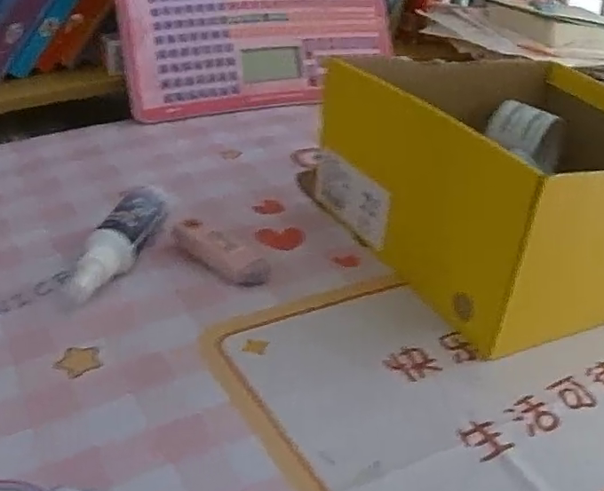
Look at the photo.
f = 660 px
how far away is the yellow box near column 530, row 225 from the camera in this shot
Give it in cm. Approximately 32.2 cm.
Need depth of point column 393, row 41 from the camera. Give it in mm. About 893 mm.
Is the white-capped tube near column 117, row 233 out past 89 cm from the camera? nope
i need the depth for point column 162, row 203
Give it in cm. Roughly 45.7 cm.
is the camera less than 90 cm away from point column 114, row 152 yep
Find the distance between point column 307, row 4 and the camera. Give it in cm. Looks like 72.7 cm.
